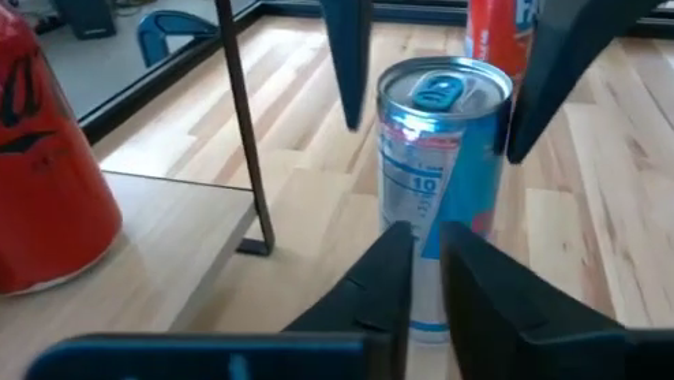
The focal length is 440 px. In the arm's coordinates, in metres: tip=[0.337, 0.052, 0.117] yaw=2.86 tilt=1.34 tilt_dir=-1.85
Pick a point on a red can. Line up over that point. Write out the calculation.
Red can: pixel (34, 215)
Where the gripper would land: below the picture
Gap right in the picture: about -0.154 m
Gap up in the picture: about 0.055 m
Picture right, in the arm's axes = (cos(yaw), sin(yaw)) = (cos(2.86), sin(2.86)) = (-0.961, 0.278)
Picture up, in the arm's axes = (-sin(yaw), cos(yaw)) = (-0.278, -0.961)
Move = gap right * picture right + gap up * picture up = -0.154 * (-0.961, 0.278) + 0.055 * (-0.278, -0.961) = (0.133, -0.096) m
New position = tip + move = (0.337, 0.052) + (0.133, -0.096) = (0.470, -0.044) m
Length of the move = sqrt(0.133^2 + (-0.096)^2) = 0.164 m
Lined up already (within 0.02 m)? 0.164 >= 0.02, so no
